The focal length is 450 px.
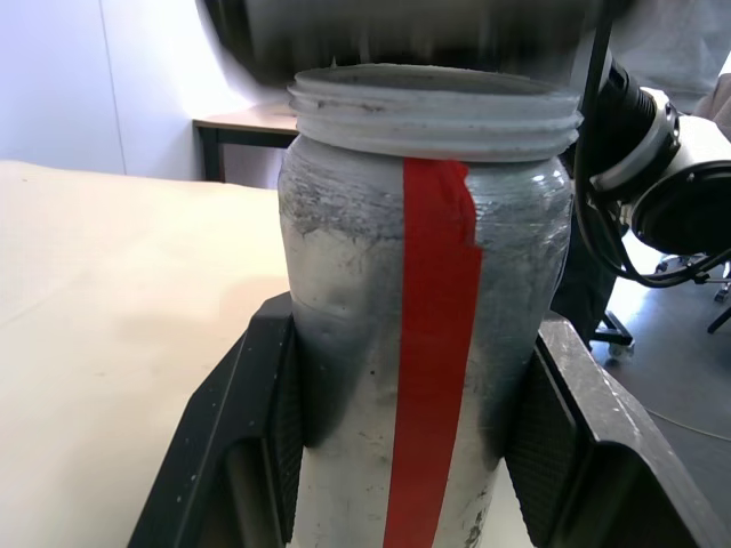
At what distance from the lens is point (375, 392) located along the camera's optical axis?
0.219 feet

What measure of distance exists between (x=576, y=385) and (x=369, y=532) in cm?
4.7

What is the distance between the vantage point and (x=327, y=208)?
0.198ft

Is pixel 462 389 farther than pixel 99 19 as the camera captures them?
No

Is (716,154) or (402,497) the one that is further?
(716,154)

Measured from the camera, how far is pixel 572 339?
0.071 meters

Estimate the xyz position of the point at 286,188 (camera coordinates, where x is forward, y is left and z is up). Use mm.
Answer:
(65, 11, 13)

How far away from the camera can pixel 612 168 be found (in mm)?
252

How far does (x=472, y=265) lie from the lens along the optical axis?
58 mm

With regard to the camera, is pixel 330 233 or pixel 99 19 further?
pixel 99 19

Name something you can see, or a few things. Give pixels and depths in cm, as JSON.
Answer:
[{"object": "jar", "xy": [425, 307], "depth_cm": 6.0}]

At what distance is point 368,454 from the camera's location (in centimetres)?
7.3

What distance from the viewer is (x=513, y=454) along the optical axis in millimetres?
77

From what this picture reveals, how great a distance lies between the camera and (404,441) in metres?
0.070

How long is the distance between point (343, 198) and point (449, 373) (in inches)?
1.13

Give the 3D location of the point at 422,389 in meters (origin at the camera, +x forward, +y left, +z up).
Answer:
(0.065, -0.008, -0.017)

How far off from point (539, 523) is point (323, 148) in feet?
0.209
